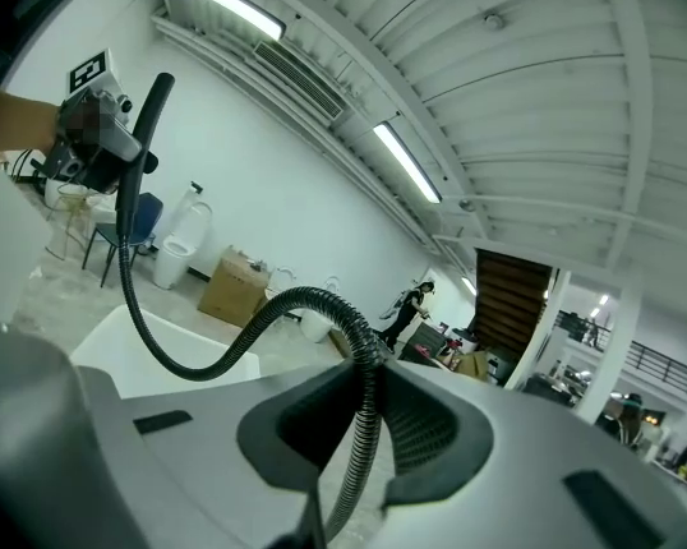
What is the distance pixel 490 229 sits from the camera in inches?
89.67

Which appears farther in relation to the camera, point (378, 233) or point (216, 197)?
point (378, 233)

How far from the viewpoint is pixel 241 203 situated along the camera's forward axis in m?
2.396

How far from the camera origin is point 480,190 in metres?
1.817

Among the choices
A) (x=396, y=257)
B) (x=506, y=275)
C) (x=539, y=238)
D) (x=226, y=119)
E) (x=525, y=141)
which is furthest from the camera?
(x=396, y=257)

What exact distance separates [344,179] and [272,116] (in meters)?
1.397

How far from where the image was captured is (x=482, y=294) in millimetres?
3122

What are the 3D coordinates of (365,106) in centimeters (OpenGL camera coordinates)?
(19.3, 187.2, -171.7)

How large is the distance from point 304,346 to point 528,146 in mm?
3331

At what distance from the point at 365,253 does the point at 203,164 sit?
2820mm

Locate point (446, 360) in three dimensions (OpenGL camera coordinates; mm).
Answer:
(1256, -1097, -2080)

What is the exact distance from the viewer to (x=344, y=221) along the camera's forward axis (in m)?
3.074

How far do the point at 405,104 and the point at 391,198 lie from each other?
5.257 ft

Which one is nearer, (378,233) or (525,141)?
(525,141)

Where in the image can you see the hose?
(358, 430)

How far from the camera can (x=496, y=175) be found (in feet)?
4.796

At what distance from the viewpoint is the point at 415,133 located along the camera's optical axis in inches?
66.35

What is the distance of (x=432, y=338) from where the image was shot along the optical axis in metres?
2.513
